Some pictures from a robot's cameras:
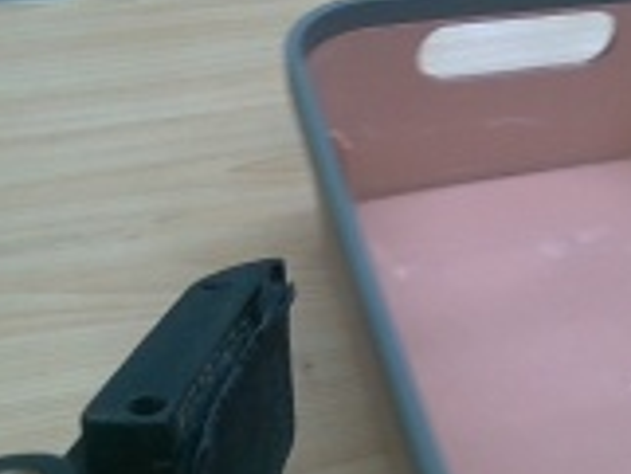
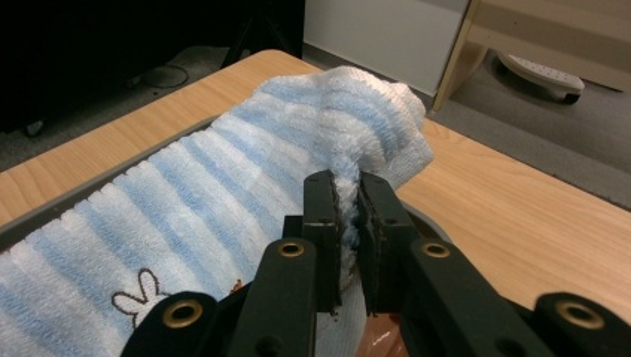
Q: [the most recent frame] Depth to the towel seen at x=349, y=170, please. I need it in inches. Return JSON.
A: {"value_in": 4.5}
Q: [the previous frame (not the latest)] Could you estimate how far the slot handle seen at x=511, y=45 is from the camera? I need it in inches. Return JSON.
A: {"value_in": 18.2}
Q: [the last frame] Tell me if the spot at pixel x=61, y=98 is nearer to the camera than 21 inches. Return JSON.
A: {"value": false}
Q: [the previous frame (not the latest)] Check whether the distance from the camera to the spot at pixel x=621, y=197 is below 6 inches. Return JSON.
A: {"value": false}
